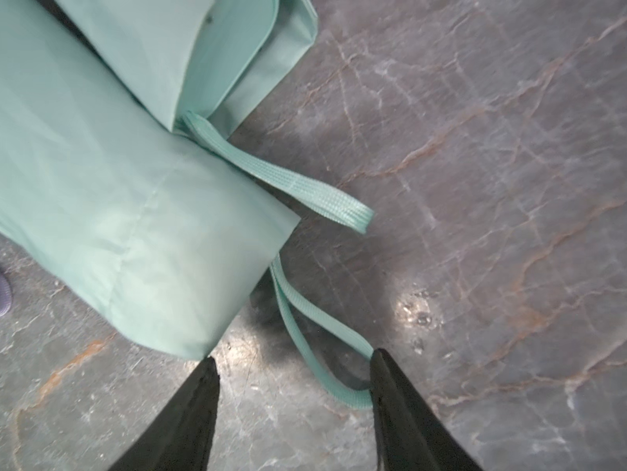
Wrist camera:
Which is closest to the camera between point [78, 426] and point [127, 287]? Point [127, 287].
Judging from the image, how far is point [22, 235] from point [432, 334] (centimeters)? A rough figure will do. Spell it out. Fifteen centimetres.
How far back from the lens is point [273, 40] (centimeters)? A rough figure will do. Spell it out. Ten centimetres.
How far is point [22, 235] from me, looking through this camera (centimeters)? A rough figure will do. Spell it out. Eight centimetres.
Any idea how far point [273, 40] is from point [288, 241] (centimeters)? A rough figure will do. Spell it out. Seven centimetres.
